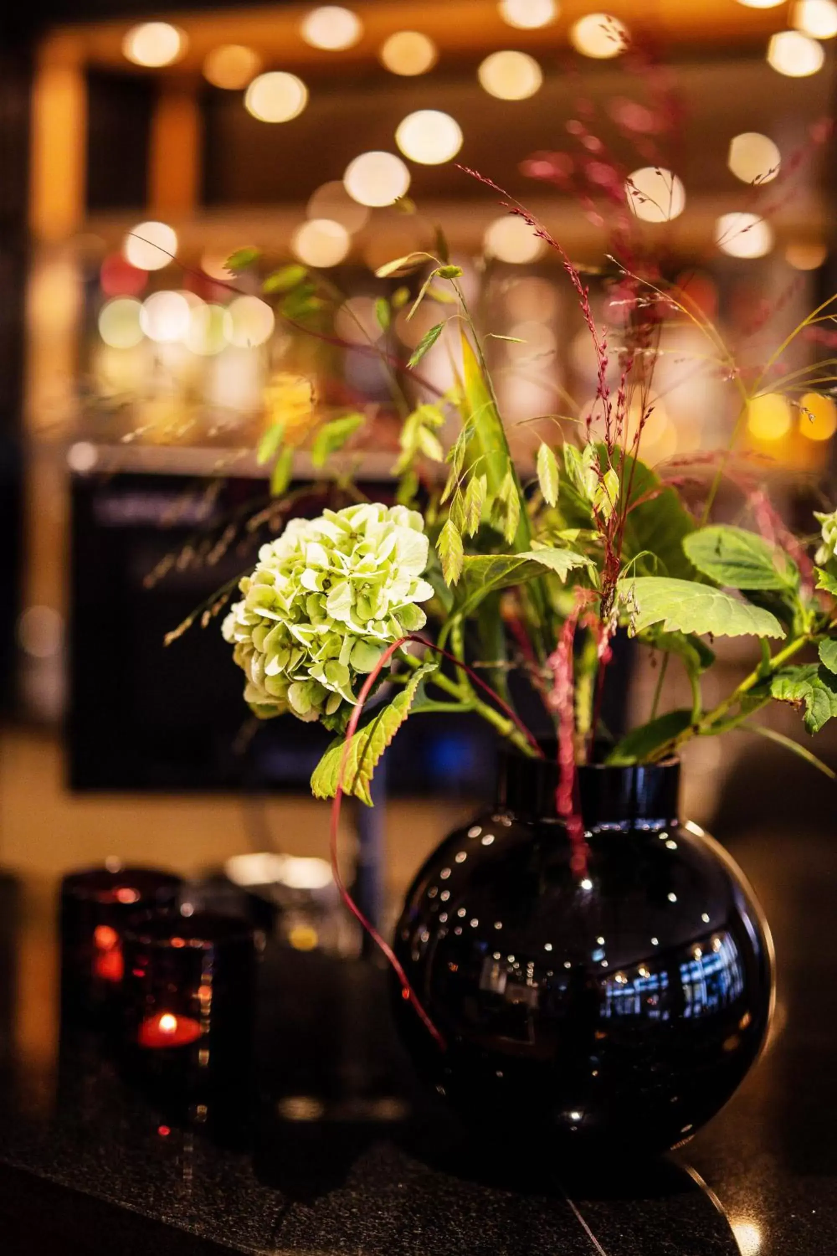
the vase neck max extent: 9.9 cm
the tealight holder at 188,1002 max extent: 10.7 cm
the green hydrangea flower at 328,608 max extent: 12.5 cm
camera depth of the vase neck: 108.6 cm
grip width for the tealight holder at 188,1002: 7.4 cm
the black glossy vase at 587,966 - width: 19.7 cm
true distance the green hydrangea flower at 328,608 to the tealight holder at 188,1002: 29.8 cm
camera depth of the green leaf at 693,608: 98.6 cm
